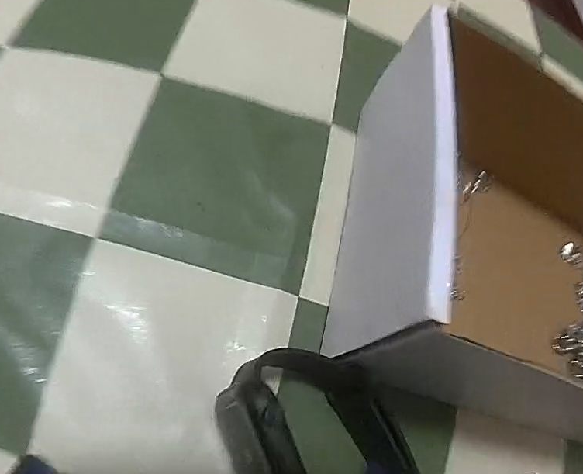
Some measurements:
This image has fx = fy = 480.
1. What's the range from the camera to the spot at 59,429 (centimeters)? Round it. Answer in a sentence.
The depth of the spot at 59,429 is 13 centimeters.
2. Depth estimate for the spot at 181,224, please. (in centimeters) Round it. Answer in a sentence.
The depth of the spot at 181,224 is 17 centimeters.
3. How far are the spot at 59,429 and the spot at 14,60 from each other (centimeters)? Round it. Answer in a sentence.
Measured point to point, the spot at 59,429 and the spot at 14,60 are 16 centimeters apart.
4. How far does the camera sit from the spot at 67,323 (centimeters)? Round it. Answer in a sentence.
The z-distance from the camera to the spot at 67,323 is 14 centimeters.
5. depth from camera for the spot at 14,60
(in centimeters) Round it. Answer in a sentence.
The estimated depth of the spot at 14,60 from the camera is 17 centimeters.
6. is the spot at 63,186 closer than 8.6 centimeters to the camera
No.
